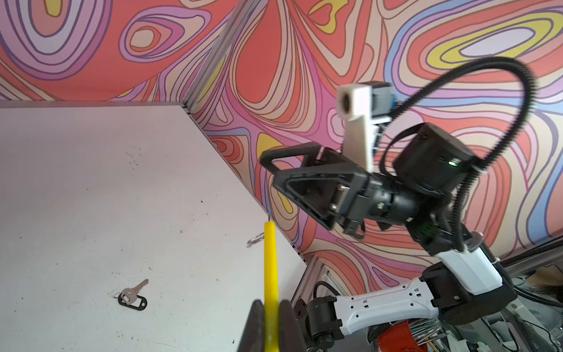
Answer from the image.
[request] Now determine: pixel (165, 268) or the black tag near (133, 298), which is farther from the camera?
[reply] pixel (165, 268)
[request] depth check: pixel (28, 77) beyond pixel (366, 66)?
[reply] no
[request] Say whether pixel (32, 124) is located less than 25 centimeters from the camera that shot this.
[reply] no
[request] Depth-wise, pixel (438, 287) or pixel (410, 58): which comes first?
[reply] pixel (438, 287)
